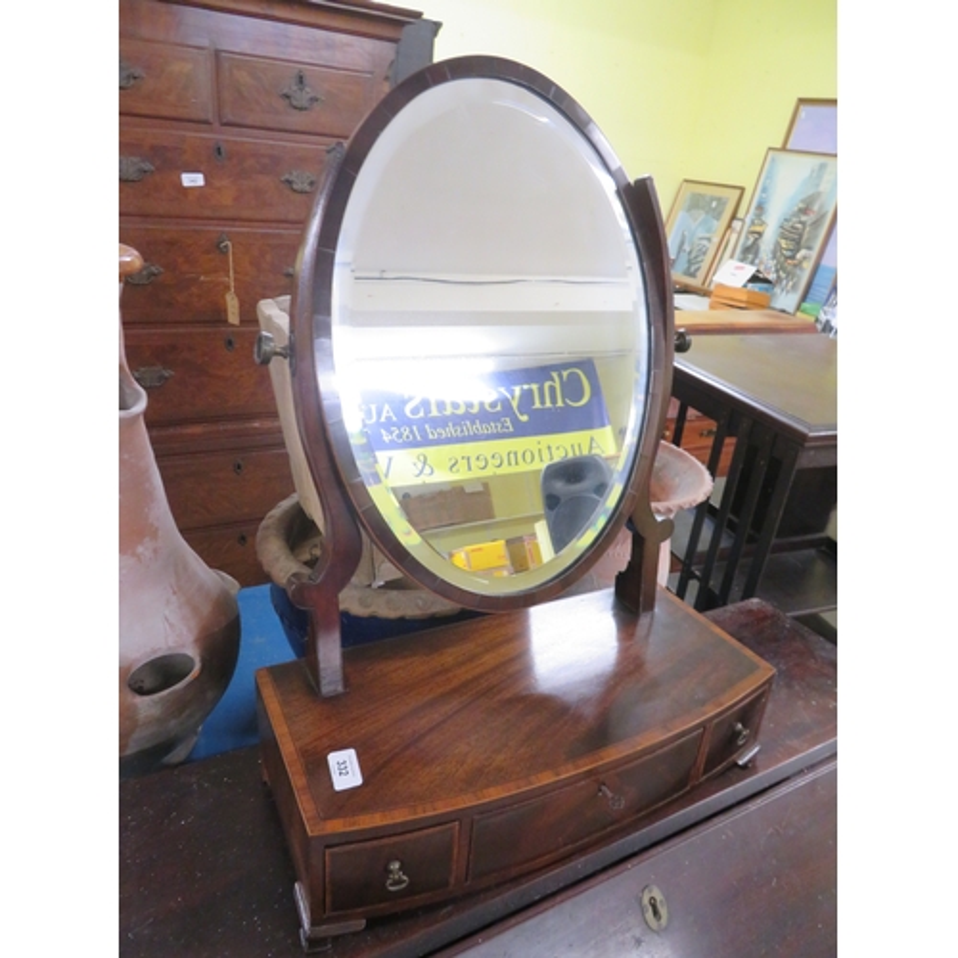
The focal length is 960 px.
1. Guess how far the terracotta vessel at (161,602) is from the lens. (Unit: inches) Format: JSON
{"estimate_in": 31.8}
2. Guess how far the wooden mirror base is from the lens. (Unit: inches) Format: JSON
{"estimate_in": 27.6}
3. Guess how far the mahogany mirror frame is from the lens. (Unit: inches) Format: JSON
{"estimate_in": 26.0}
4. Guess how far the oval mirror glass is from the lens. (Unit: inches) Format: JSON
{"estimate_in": 29.1}
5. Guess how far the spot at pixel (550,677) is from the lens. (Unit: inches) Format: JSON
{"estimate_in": 30.5}
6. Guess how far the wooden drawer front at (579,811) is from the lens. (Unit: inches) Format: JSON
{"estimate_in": 28.1}
